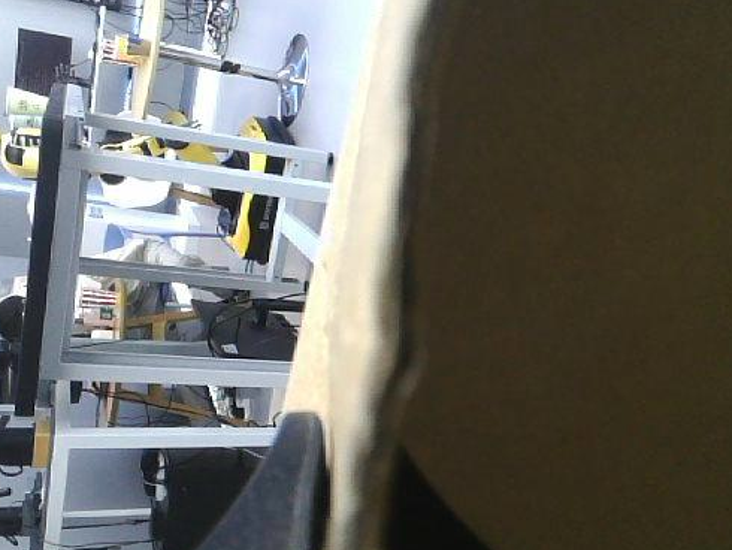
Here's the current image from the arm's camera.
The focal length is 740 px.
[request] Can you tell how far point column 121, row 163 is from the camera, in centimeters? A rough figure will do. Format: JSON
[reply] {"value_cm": 190}
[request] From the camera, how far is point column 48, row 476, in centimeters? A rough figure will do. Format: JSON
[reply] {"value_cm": 209}
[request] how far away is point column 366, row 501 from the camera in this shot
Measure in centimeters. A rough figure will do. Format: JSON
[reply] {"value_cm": 9}
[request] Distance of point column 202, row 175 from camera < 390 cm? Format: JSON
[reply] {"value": true}
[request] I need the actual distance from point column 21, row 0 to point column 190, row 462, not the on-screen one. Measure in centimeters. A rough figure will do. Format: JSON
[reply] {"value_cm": 462}
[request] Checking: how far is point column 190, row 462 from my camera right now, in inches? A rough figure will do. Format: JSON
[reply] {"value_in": 96}
